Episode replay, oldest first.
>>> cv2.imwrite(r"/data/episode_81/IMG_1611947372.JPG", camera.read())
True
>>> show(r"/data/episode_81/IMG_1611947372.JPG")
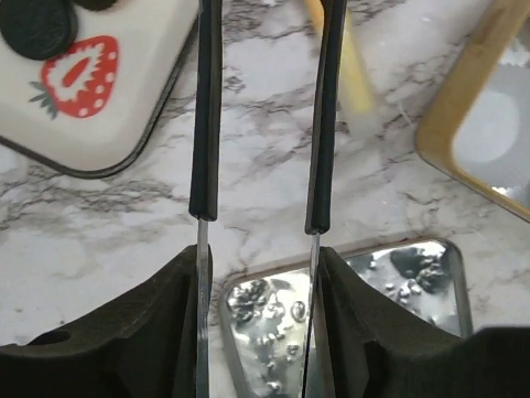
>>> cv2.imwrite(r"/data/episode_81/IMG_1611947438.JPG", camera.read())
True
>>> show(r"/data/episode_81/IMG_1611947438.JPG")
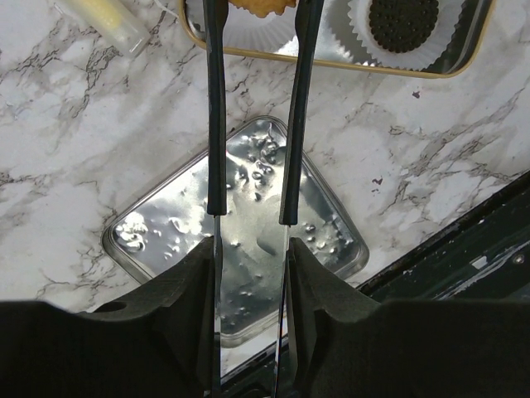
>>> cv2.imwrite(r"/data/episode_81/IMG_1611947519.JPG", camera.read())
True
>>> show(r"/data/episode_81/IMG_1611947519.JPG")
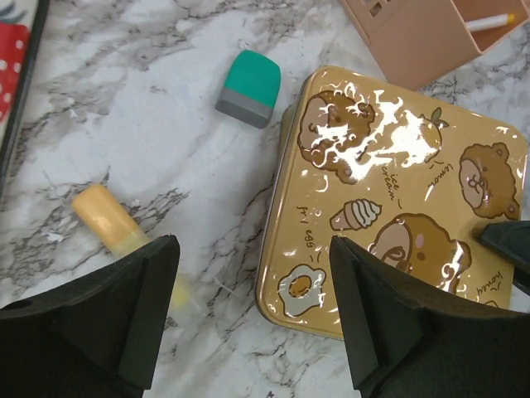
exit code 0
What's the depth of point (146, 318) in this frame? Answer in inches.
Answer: 4.4 inches
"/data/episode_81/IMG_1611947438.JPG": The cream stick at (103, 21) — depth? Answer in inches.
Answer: 8.0 inches
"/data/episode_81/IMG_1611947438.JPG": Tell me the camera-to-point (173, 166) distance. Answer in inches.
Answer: 10.3 inches
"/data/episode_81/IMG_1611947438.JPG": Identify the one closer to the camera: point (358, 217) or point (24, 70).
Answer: point (24, 70)
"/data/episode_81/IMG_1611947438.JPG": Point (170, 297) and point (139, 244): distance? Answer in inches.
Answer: 8.9 inches
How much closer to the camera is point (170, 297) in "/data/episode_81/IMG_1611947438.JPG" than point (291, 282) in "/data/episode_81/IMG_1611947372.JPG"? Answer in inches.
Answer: 9.6 inches
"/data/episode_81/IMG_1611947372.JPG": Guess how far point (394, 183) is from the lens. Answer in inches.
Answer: 12.2 inches
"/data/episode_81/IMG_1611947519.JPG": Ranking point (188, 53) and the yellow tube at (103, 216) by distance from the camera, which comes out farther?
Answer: point (188, 53)
